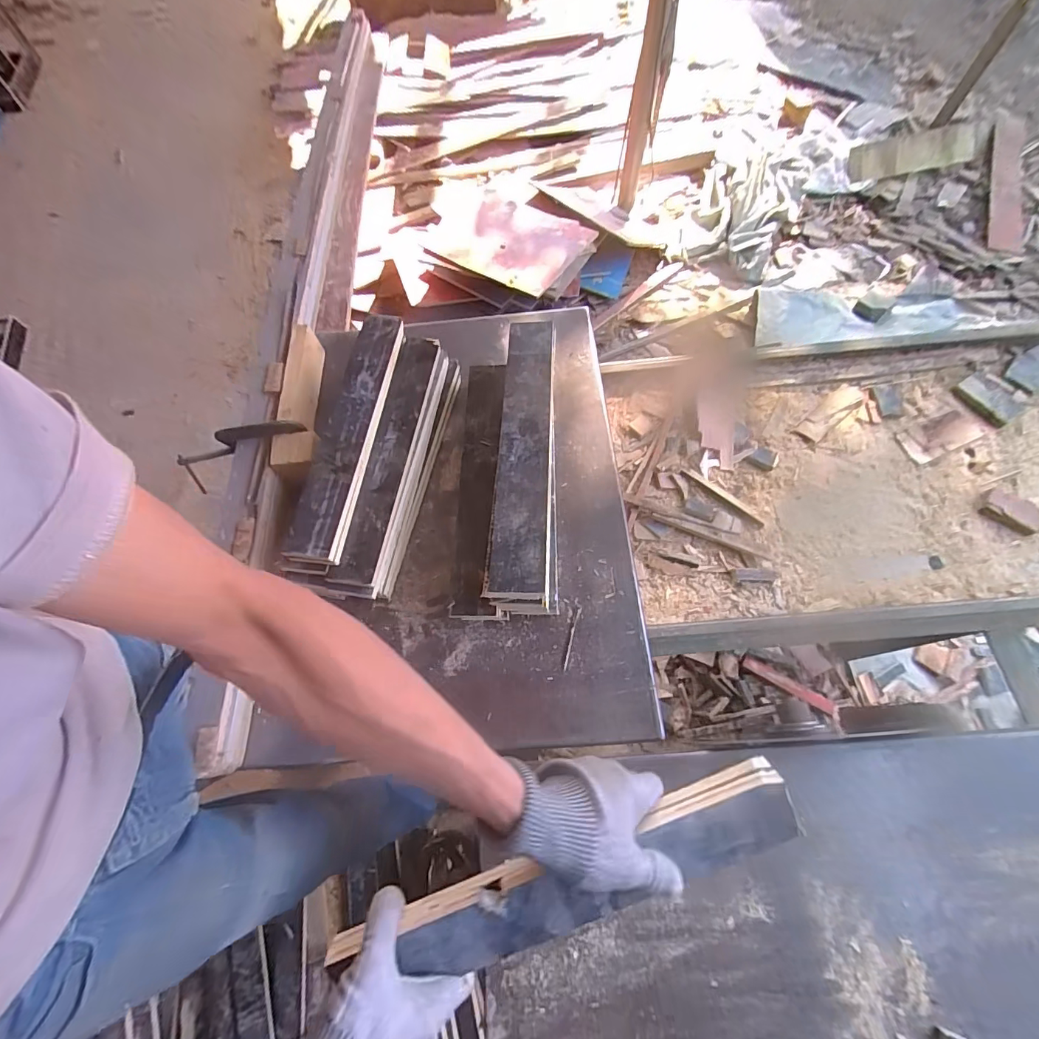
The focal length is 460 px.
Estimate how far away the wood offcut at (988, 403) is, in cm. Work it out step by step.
Opposite edges: (964, 378), (1015, 418)
True size: about 11.1 cm
Size in the image = sqrt((1015 - 964)^2 + (418 - 378)^2) = 65 px
Distance from the camera = focal length * true size / size in the image = 460 * 11.1 / 65 = 78.6 cm
